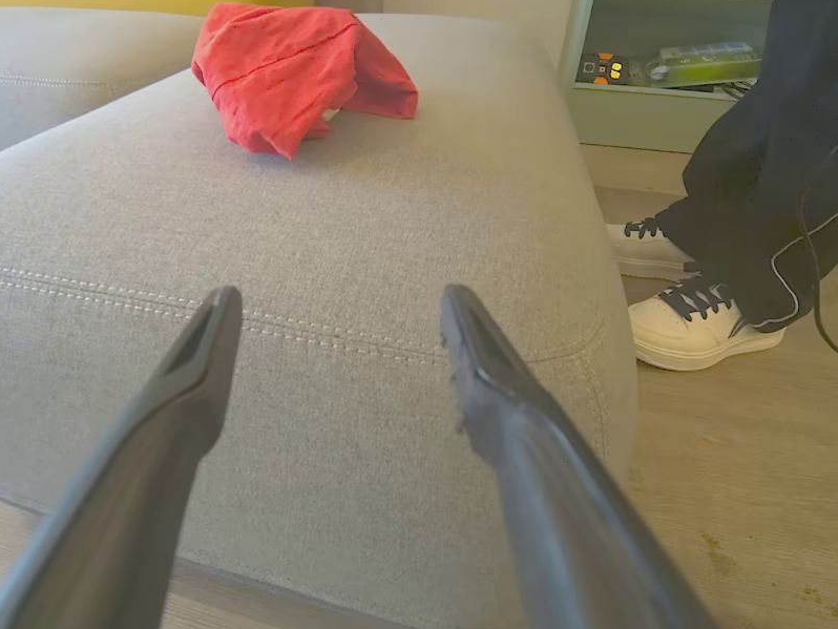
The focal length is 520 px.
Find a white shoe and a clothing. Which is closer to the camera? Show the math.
White shoe: at (692, 332), depth ≈ 72.1 cm
Clothing: at (287, 62), depth ≈ 37.0 cm
Depths: 37.0 < 72.1
Closer to the camera: clothing
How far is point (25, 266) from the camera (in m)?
0.322
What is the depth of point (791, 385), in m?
0.705
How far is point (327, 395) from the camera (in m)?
0.277
